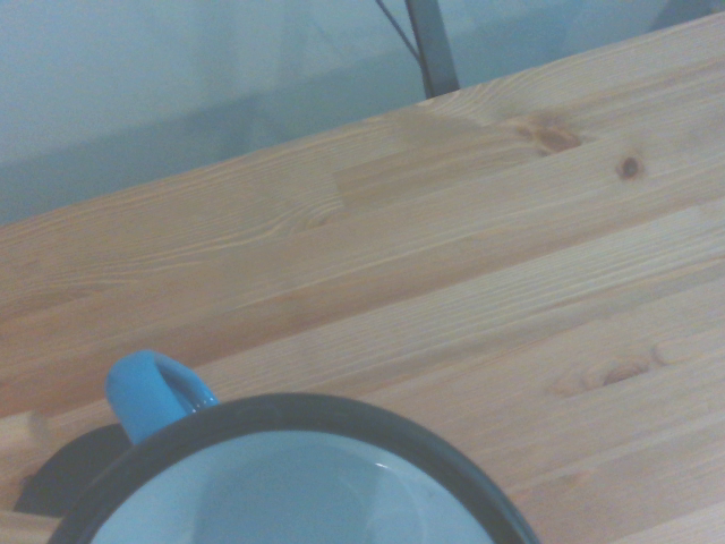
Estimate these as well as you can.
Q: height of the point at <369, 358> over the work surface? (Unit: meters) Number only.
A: 0.000
